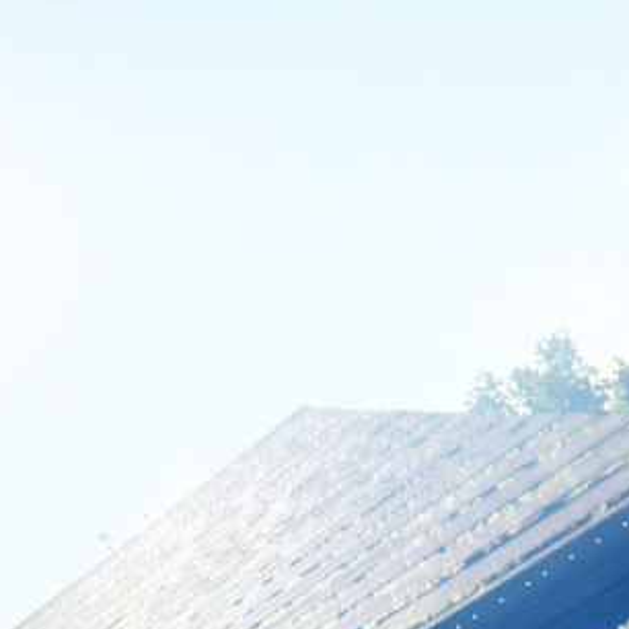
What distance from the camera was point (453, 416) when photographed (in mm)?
8374

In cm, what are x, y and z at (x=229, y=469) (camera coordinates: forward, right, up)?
(1305, -168, -307)

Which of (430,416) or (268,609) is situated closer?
(268,609)

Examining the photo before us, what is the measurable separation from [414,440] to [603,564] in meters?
3.28

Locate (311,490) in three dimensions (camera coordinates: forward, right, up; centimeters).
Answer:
(964, -5, -256)

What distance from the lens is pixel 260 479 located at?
37.5ft

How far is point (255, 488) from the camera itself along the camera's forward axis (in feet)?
36.9

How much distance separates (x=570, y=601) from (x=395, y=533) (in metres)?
2.09

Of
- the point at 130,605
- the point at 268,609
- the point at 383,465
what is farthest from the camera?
the point at 130,605

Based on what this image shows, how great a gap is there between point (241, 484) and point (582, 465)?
7.19 m

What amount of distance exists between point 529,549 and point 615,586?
2.28 feet

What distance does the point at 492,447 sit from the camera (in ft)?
23.7

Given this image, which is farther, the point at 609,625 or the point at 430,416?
the point at 430,416

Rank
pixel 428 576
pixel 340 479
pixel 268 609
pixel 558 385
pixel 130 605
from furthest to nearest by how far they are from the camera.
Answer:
pixel 558 385, pixel 130 605, pixel 340 479, pixel 268 609, pixel 428 576

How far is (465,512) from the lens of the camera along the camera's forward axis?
6674 millimetres

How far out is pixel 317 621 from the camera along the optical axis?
703cm

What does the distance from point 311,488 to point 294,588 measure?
6.47 ft

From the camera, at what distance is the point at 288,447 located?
38.3 ft

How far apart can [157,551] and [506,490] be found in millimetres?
7951

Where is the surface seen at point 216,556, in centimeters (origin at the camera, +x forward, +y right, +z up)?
(1020, -150, -370)

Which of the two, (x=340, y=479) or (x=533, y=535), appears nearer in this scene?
(x=533, y=535)

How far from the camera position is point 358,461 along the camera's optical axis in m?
9.27

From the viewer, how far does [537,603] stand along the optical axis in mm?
5698
